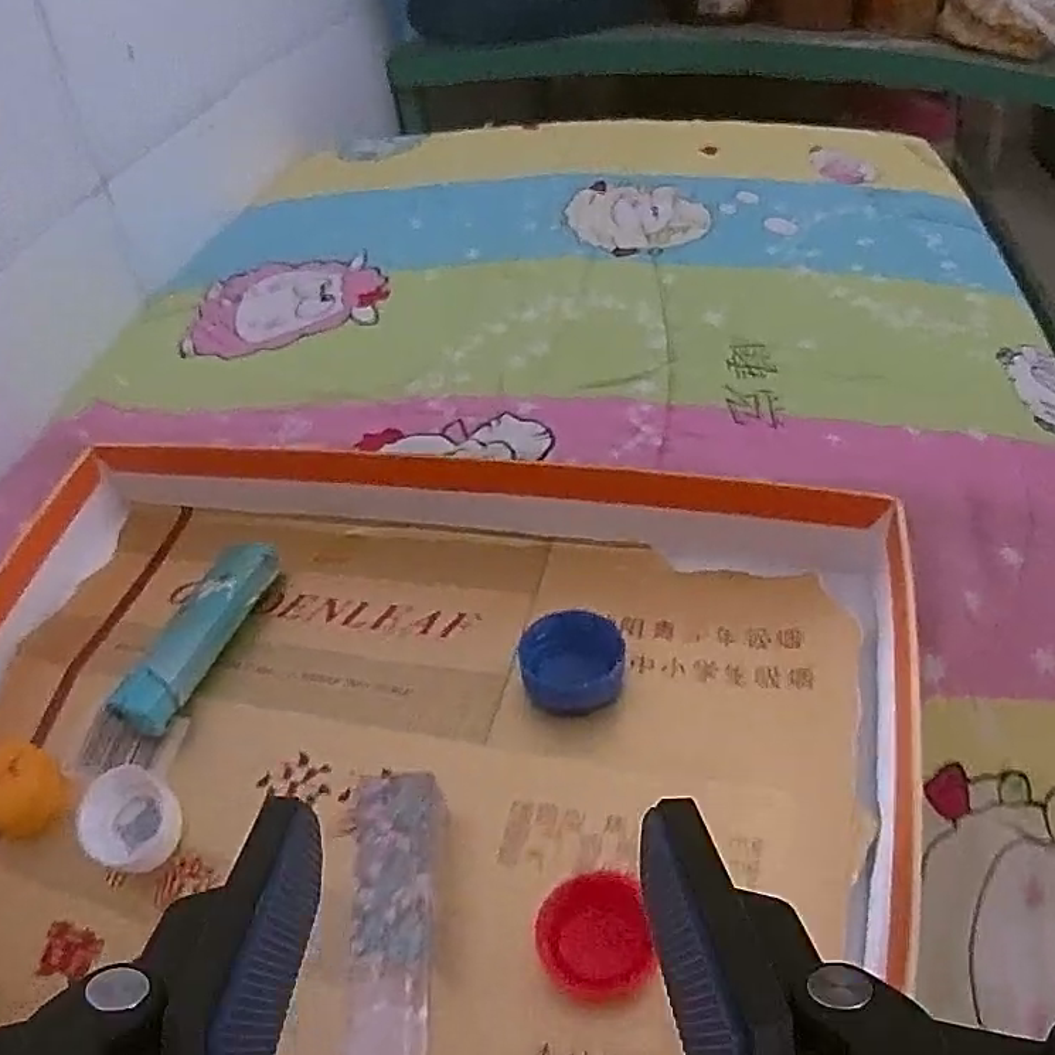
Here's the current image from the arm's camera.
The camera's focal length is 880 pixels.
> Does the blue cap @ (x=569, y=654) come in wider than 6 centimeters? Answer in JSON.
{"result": false}
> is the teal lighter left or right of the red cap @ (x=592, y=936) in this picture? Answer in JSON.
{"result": "left"}
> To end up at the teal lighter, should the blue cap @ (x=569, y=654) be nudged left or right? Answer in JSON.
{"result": "left"}
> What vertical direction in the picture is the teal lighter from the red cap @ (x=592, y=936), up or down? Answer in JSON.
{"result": "up"}
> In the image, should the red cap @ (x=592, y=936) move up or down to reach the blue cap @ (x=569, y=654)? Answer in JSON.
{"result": "up"}
